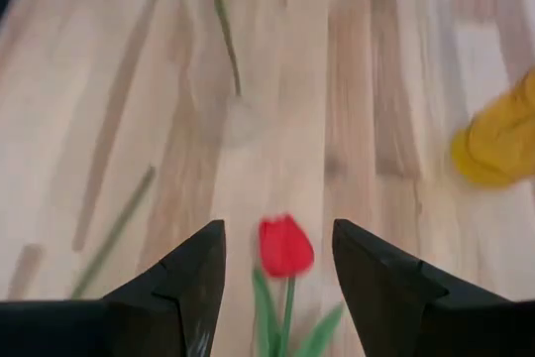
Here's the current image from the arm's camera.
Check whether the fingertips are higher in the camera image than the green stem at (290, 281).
Yes
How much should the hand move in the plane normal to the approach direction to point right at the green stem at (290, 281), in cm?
Right: 1.9 centimeters, down: 9.7 centimeters
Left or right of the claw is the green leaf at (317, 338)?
Right
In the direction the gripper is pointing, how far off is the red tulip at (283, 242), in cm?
9.8 centimeters
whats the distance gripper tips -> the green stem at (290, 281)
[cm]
14.0 centimeters
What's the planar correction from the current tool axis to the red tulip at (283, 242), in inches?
Right: 0.5 inches, down: 2.5 inches
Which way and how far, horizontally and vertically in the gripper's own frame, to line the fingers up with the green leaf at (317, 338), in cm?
Right: 3.6 centimeters, down: 12.4 centimeters
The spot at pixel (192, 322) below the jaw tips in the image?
Yes
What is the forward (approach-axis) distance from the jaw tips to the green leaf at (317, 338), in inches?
2.8 inches
